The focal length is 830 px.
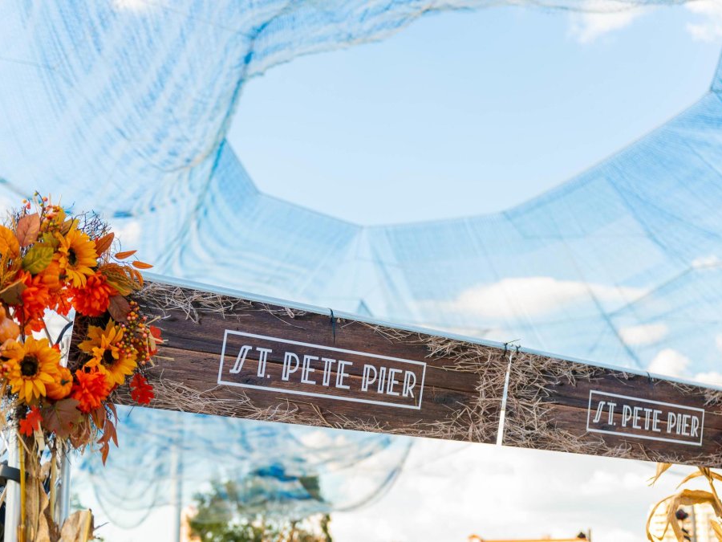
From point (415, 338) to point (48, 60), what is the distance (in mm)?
2605

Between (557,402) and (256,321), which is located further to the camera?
(557,402)

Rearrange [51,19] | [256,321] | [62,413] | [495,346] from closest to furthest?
[62,413] → [256,321] → [495,346] → [51,19]

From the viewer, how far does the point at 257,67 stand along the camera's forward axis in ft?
16.9

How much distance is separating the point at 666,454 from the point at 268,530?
14.1m

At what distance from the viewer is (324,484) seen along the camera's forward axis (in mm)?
9082

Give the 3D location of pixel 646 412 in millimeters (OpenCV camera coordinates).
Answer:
(1148, 568, 3361)

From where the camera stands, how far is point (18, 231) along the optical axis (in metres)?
1.91

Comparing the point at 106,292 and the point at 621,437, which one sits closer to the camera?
the point at 106,292

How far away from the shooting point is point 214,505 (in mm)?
10347

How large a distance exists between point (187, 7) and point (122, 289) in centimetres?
281

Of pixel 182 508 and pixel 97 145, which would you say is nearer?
pixel 97 145

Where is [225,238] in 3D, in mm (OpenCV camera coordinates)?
(-1039, -252, 6379)

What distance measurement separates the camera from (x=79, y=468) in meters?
7.09

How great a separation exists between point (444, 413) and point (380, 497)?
21.4ft

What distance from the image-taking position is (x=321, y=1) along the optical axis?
4865 millimetres

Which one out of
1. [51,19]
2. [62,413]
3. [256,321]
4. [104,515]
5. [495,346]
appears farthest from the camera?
[104,515]

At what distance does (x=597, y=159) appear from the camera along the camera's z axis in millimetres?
6479

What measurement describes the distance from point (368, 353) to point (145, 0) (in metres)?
2.64

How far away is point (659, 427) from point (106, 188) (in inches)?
129

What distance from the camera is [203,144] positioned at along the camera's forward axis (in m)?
5.16

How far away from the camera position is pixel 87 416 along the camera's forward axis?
1978mm

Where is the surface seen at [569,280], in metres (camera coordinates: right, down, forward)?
(1.67, 0.08, 6.69)
